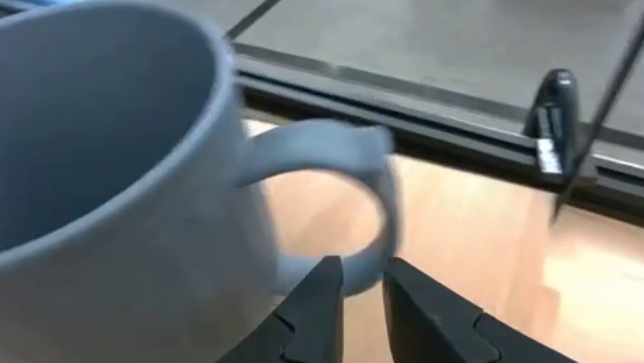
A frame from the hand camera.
Operator: Nearer to camera: the surface at (x=91, y=193), or the surface at (x=213, y=291)?
Robot: It looks like the surface at (x=213, y=291) is nearer.
Operator: dist the blue-grey mug seen at (x=48, y=161) to the surface at (x=370, y=258)?
Robot: The distance is about 102 mm.
Operator: Is the blue-grey mug seen at (x=48, y=161) nearer than 300 mm to the camera or not? Reply YES or NO.
Robot: YES
Operator: If you stretched a string from the surface at (x=594, y=109) straight to the surface at (x=313, y=295), how long would it be?
Robot: That's roughly 1738 mm.
